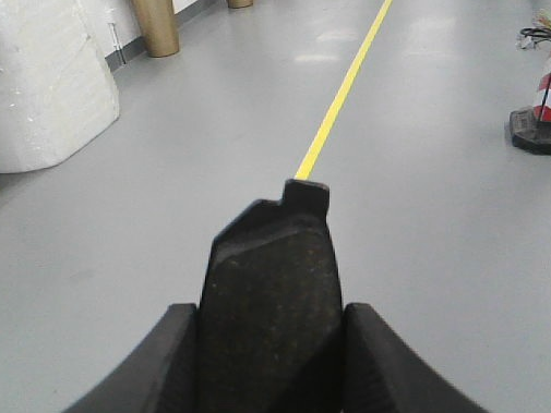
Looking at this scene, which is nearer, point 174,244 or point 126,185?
point 174,244

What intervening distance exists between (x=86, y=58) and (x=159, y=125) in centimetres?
49.9

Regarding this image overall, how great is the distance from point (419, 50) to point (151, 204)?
2077 mm

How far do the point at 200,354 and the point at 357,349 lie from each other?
34 mm

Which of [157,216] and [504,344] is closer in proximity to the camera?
[504,344]

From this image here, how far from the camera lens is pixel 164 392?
87 millimetres

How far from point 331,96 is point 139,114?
1.090 metres

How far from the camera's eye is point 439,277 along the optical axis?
1.649m

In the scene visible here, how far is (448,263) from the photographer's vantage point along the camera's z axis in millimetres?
1697

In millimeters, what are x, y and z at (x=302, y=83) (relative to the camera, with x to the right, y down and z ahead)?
(159, -724, 3172)

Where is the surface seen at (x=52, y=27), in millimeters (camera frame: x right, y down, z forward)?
(-1052, -847, 2560)

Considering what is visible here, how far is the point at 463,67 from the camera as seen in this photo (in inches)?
121.18

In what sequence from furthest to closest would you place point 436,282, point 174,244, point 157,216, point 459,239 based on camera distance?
1. point 157,216
2. point 174,244
3. point 459,239
4. point 436,282

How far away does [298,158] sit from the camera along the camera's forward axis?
238.6 cm

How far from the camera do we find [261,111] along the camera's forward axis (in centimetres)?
288.8

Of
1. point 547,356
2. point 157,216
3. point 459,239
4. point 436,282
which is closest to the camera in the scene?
point 547,356

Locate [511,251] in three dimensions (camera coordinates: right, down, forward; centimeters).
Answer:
(74.0, 14.1, 171.5)

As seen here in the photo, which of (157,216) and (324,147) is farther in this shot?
(324,147)

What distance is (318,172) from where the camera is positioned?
2270 mm

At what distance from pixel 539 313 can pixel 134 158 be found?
186.1cm

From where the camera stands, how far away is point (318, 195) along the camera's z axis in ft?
0.404

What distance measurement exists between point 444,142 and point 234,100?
1.247m

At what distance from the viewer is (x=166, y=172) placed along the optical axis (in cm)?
243.5
